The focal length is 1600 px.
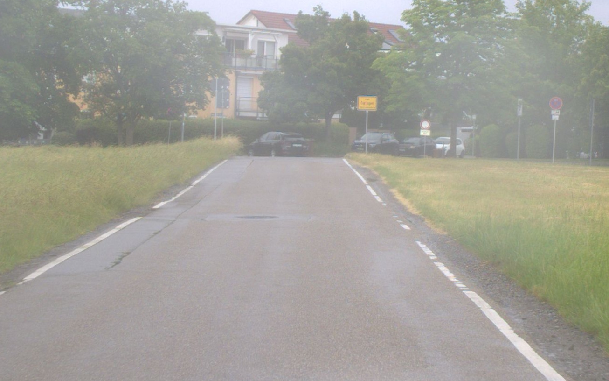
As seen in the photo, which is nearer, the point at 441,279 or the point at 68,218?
the point at 441,279

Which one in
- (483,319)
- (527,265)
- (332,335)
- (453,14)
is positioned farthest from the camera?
(453,14)

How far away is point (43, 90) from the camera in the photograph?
77.2 metres

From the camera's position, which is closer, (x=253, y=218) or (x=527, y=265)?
(x=527, y=265)

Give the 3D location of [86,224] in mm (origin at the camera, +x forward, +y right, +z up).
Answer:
(24263, -3308, -511)

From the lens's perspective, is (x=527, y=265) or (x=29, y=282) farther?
(x=527, y=265)

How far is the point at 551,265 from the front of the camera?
16.5m

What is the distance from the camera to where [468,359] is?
36.2 feet

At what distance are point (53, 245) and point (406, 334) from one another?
31.3 feet

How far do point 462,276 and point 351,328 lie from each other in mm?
5108

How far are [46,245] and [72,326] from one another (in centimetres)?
845

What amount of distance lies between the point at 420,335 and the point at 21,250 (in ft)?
27.6

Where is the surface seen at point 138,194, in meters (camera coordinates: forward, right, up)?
(31.52, -3.27, -0.09)

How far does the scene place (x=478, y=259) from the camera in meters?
19.6

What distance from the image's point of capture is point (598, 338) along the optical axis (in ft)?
41.0

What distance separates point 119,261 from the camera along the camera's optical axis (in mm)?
18594

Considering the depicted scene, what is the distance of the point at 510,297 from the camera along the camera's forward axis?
1538 cm

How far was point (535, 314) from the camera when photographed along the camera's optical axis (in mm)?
14164

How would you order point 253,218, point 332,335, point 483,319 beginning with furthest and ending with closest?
point 253,218
point 483,319
point 332,335

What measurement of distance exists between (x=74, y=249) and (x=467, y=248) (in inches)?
202

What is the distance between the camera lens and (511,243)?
19.3m

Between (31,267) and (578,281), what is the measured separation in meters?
6.68

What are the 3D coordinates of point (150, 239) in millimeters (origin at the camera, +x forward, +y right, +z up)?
(21997, -2119, -671)
